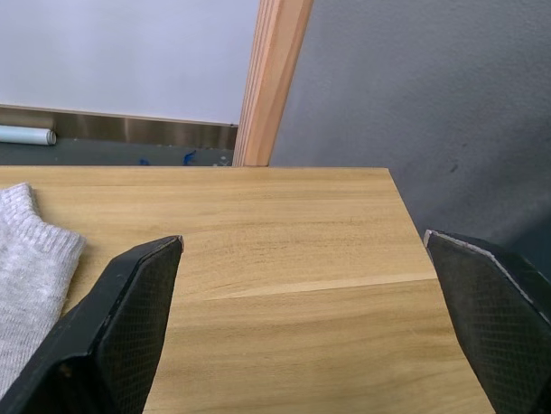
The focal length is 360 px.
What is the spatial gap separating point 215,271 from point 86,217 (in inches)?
3.27

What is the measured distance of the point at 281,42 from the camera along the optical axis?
0.814 ft

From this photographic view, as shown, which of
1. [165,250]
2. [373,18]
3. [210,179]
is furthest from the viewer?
[373,18]

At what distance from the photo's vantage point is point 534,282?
0.068 metres

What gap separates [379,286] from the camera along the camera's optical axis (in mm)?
211

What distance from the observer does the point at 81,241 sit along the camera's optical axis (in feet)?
0.618

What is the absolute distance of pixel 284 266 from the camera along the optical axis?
8.22 inches

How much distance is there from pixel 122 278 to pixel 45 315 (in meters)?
0.127

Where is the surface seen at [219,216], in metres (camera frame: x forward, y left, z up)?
(0.222, 0.035, -0.006)

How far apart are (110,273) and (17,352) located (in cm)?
12.3

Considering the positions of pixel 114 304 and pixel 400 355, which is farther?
pixel 400 355

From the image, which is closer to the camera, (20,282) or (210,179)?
(20,282)

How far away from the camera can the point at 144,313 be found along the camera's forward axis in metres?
0.074

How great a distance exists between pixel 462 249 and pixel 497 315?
0.018m

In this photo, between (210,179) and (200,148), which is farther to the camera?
(200,148)

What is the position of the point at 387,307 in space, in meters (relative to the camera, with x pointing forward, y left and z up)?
(0.204, -0.065, -0.058)

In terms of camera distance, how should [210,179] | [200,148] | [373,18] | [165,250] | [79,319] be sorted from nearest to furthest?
[79,319]
[165,250]
[210,179]
[373,18]
[200,148]

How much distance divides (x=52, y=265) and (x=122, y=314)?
0.463ft

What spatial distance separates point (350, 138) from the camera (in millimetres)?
639

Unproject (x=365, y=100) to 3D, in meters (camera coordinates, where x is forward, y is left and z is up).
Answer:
(0.578, -0.148, 0.175)

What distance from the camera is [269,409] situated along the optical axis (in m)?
0.163

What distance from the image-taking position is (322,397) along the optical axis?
0.170 metres

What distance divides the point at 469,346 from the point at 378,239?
15.1 cm
